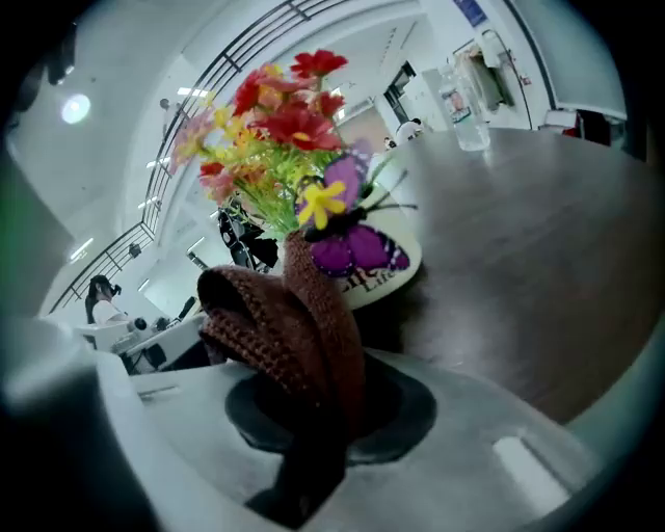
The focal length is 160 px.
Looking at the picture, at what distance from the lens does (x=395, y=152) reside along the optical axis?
0.73 meters

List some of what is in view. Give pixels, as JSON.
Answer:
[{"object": "flower pot", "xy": [387, 273]}, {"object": "brown cloth", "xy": [275, 326]}]
